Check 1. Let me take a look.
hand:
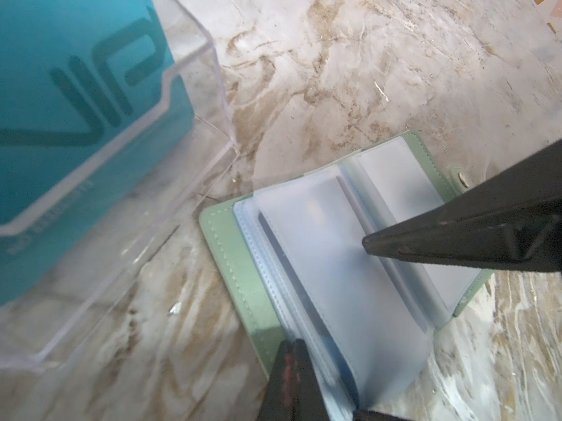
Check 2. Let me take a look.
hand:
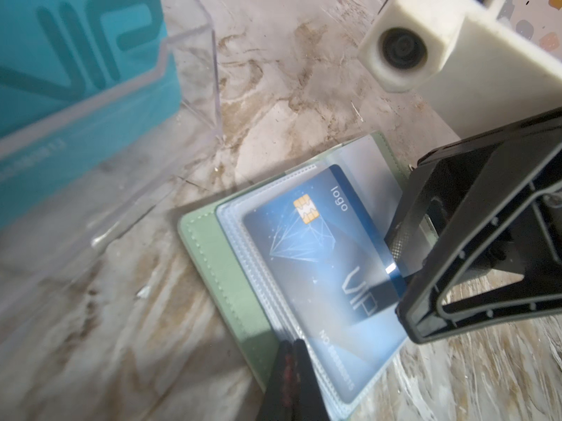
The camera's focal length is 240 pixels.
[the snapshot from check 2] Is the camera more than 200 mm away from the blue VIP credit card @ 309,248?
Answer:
No
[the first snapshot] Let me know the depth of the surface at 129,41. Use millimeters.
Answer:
Seen from the camera, the surface at 129,41 lies at a depth of 78 mm.
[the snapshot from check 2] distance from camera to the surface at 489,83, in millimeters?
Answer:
The image puts the surface at 489,83 at a depth of 101 mm.
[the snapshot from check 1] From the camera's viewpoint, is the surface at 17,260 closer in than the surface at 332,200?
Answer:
Yes
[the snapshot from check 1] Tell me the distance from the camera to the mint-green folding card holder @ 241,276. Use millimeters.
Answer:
Along the camera's viewing axis, the mint-green folding card holder @ 241,276 is 98 mm out.
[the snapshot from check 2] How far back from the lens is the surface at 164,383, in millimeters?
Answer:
From where the picture was taken, the surface at 164,383 is about 78 mm away.
